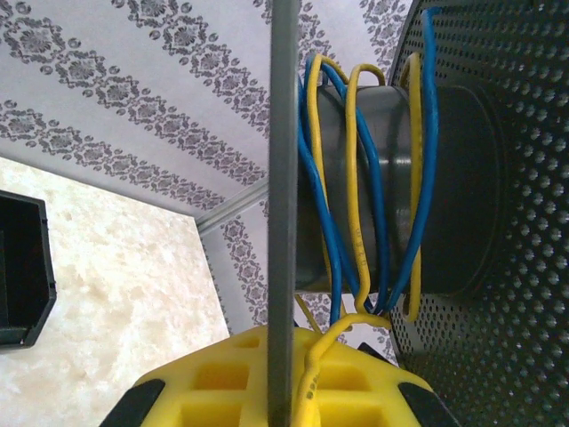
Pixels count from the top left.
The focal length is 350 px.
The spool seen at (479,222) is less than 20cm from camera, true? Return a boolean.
True
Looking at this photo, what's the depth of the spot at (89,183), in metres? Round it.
Maybe 0.67m.
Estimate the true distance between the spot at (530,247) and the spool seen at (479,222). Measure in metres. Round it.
It comes to 0.02m.
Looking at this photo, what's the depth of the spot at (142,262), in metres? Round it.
I'd estimate 0.69m.
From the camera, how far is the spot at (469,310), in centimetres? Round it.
Maybe 12cm.
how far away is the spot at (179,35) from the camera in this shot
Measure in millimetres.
It's roughly 478mm from the lens.
